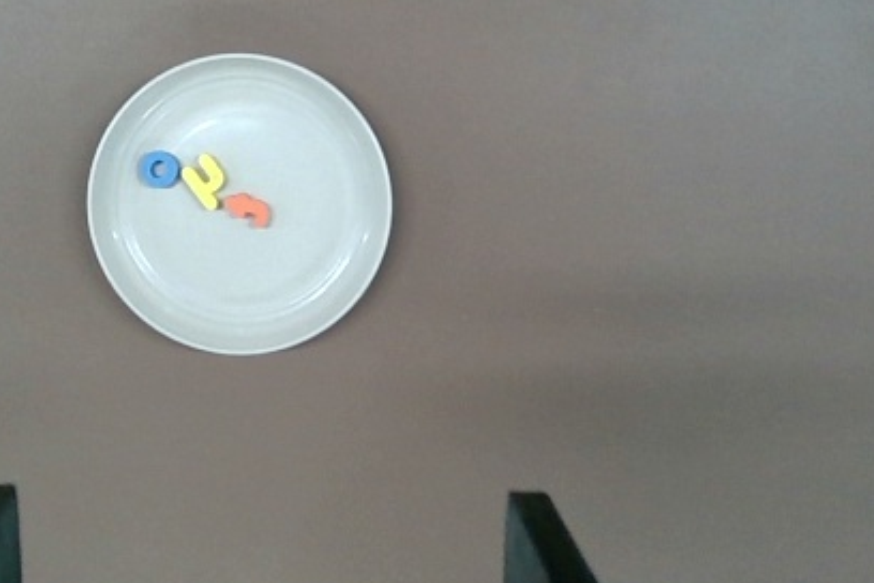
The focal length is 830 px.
The real-world width of the beige plate located at column 330, row 292 is close to twenty centimetres.
The camera is separated from the beige plate located at column 330, row 292 by fifty-six centimetres.
